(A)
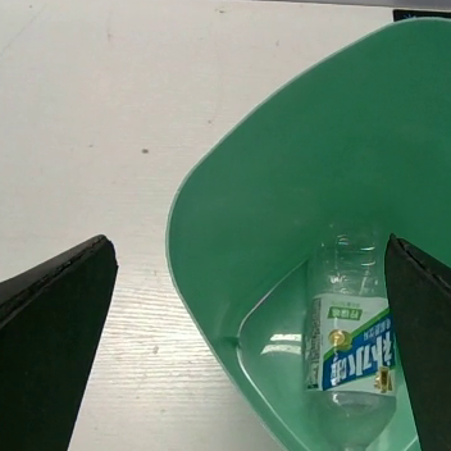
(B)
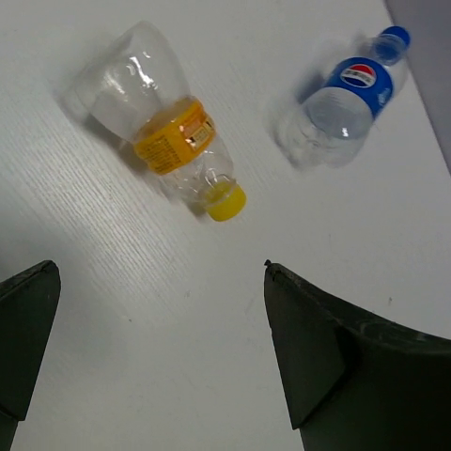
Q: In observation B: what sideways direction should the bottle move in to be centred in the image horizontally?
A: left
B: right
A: B: right
